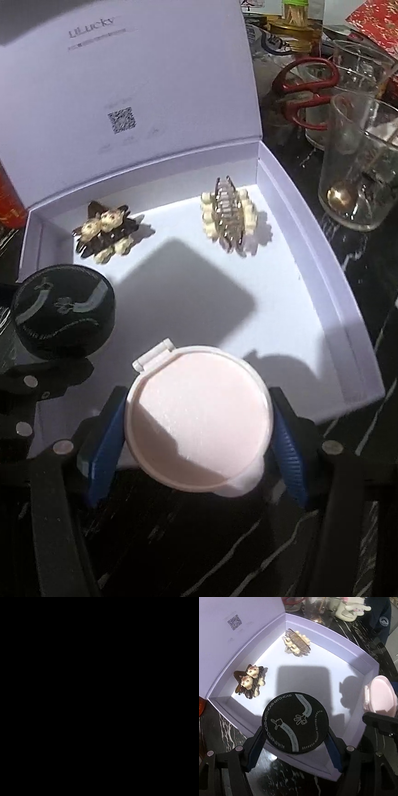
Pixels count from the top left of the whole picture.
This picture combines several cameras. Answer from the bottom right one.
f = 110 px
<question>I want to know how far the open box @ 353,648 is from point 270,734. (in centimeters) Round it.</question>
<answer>21 cm.</answer>
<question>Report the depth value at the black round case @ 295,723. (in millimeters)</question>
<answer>97 mm.</answer>
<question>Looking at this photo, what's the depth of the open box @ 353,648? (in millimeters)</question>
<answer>175 mm.</answer>
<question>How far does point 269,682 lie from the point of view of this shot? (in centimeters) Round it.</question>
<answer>19 cm.</answer>
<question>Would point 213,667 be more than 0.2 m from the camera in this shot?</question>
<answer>Nope.</answer>
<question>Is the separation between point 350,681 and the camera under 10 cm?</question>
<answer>Nope.</answer>
